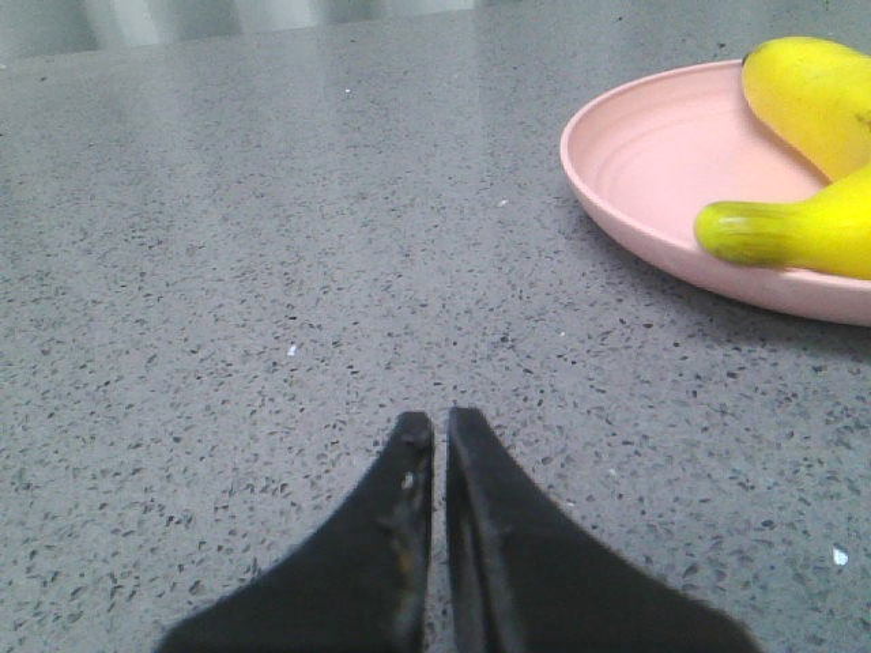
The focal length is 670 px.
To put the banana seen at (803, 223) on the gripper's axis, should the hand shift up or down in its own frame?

Up.

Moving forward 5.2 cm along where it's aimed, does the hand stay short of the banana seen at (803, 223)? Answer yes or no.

Yes.

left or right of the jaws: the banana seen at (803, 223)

Right.

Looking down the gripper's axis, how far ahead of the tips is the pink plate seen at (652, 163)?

0.202 m.

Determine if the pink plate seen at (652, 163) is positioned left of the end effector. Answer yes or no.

No.

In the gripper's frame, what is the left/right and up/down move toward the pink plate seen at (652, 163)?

0.099 m to the right and 0.023 m up.

